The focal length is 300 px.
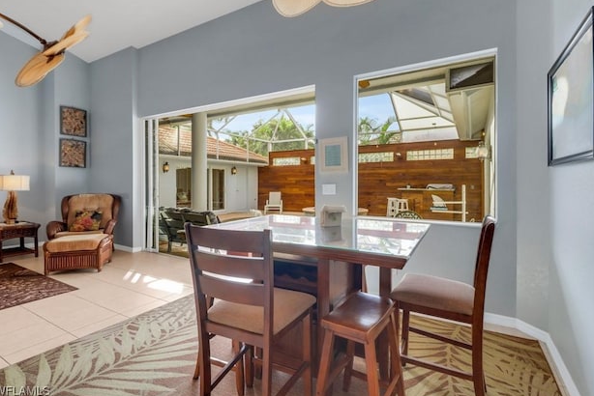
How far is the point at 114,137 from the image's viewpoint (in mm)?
5393

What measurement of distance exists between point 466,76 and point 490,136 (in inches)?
25.8

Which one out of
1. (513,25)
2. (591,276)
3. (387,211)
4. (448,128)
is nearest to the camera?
(591,276)

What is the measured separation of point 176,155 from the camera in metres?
8.97

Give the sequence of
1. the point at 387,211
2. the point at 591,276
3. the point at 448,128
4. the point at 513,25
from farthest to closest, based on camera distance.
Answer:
the point at 448,128 → the point at 387,211 → the point at 513,25 → the point at 591,276

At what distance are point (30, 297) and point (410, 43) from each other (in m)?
4.72

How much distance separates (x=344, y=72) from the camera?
3241 millimetres

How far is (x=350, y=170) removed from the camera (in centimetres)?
328

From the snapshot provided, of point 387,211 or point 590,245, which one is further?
point 387,211

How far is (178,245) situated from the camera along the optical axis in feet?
19.9

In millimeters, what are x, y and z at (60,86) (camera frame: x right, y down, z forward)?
(-4286, -2024, 5286)

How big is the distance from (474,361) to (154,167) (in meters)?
5.36

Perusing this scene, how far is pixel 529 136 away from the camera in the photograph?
2385mm

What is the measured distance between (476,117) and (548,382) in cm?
298

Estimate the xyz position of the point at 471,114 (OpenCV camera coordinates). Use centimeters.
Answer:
(229, -110, 392)

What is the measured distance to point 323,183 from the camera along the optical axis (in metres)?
3.45

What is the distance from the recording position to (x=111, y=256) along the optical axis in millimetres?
4714

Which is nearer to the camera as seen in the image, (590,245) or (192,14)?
(590,245)

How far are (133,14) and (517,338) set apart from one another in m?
5.99

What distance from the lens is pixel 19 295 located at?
316 cm

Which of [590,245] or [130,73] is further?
[130,73]

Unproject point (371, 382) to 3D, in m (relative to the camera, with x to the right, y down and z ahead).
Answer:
(0.31, 0.76, 1.22)

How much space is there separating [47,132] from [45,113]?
0.37 m
